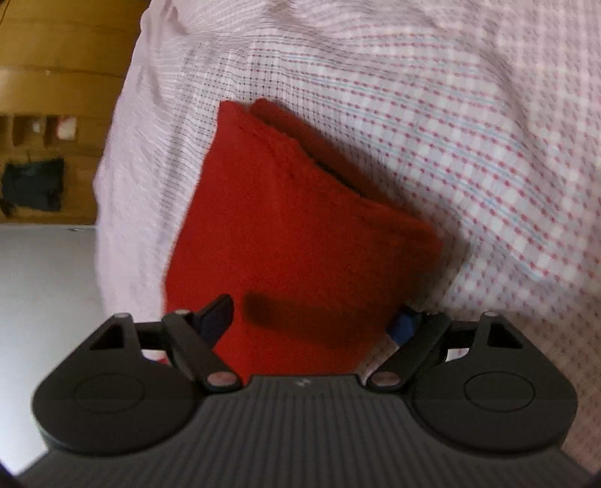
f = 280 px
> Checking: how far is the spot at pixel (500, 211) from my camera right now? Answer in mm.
95 millimetres.
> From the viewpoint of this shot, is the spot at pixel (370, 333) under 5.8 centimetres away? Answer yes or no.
No.
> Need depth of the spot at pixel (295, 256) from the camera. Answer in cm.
13.8 centimetres.
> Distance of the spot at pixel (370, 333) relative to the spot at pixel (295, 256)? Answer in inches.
2.0 inches.
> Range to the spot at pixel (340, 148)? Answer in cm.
15.6 centimetres.
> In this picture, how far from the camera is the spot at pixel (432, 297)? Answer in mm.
121 millimetres.
